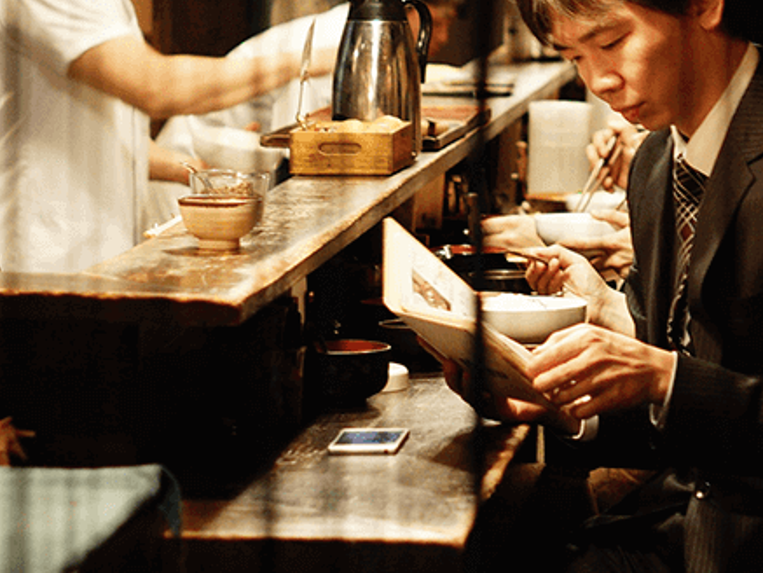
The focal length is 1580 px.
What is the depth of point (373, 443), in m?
2.457
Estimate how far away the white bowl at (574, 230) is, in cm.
357.8
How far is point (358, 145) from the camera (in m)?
3.186
